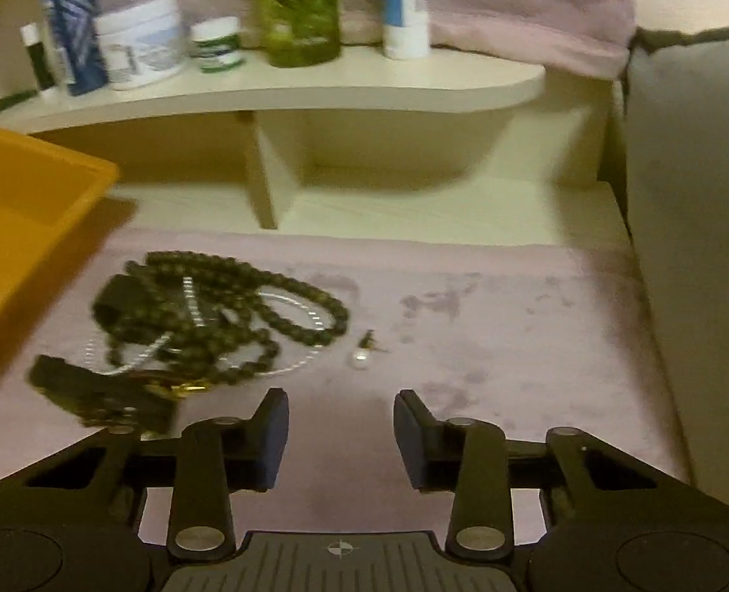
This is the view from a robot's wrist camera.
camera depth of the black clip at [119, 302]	8.8 inches
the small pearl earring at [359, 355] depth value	8.7 inches
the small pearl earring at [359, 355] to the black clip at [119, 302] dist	5.0 inches
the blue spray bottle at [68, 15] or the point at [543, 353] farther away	the blue spray bottle at [68, 15]
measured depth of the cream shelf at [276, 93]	9.5 inches
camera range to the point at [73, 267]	11.5 inches
